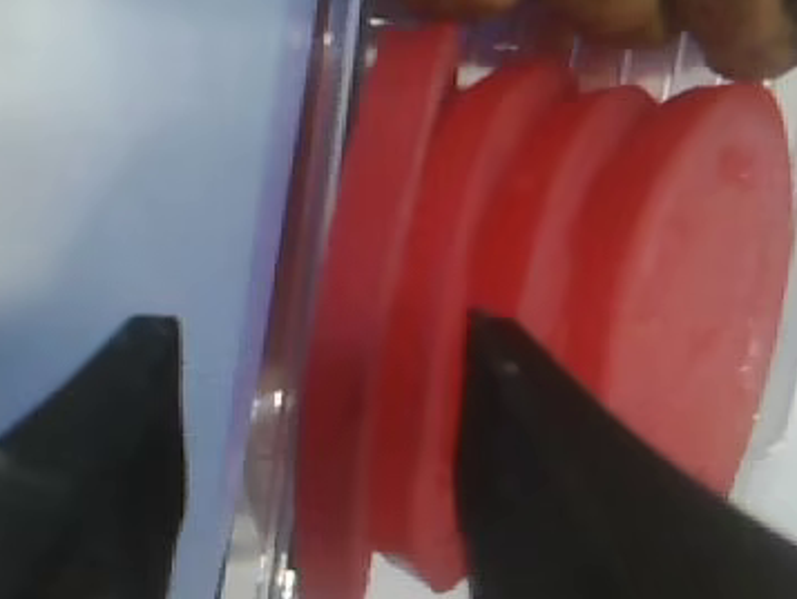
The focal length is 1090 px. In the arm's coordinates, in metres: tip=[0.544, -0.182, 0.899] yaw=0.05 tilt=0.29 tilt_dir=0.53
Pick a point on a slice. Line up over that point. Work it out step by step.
Slice: at (416, 70)
Going straight down, the gripper lands at: (286, 397)
Offset right in the image ≈ 0.017 m
Offset up in the image ≈ 0.041 m
Image right, in the arm's axes = (cos(yaw), sin(yaw)) = (cos(0.05), sin(0.05)) = (0.999, 0.050)
Image up, in the arm's axes = (-sin(yaw), cos(yaw)) = (-0.050, 0.999)
Move = offset right × image right + offset up × image up = 0.017 × (0.999, 0.050) + 0.041 × (-0.050, 0.999) = (0.015, 0.042) m
Goal = tip + move = (0.544, -0.182) + (0.015, 0.042) = (0.559, -0.140) m
Length of the move = √(0.015² + 0.042²) = 0.045 m
Lined up before the move (within 0.02 m)? 0.045 ≥ 0.02, so no
